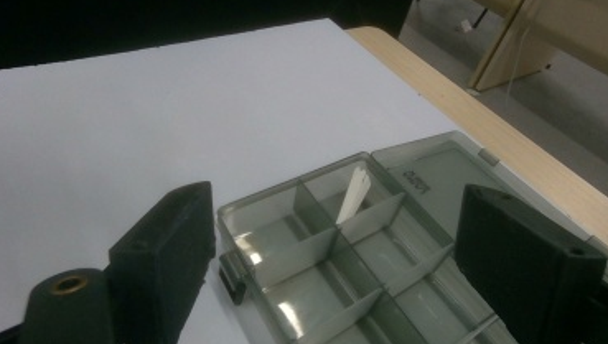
i need the depth for the spot at 12,181
[cm] Round it. Digits only.
27
how far past the spot at 134,321 is the spot at 299,97, depth-wise
[cm] Round it. Digits only.
34
Is the spot at 417,321 less than 60 centimetres away from where the picture was taken? True or false?
True
Tell which is farther away: the spot at 37,124 or the spot at 506,112.
spot at 506,112
How much is the distance from the spot at 417,321 to the spot at 299,97 in cm? Round it. Digits only.
25
What is the depth value of the spot at 157,310 in cm? Round it. Digits only.
6
